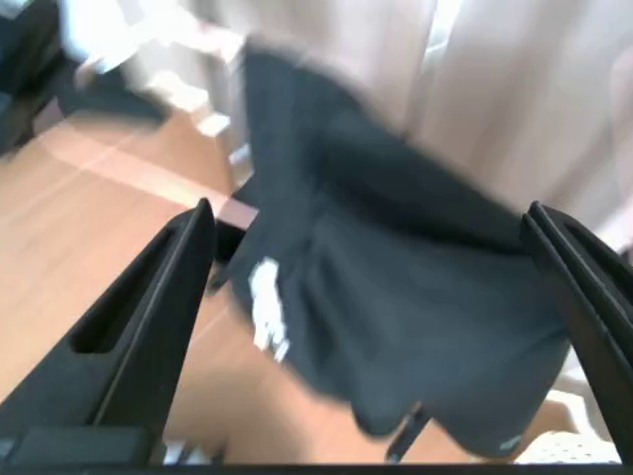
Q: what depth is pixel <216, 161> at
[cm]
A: 172.5 cm
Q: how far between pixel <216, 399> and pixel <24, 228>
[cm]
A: 92.4 cm
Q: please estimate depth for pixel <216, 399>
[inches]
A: 49.4 in
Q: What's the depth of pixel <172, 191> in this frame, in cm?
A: 163.8 cm
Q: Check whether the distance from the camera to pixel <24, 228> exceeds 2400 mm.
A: No
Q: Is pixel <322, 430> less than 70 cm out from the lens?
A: No
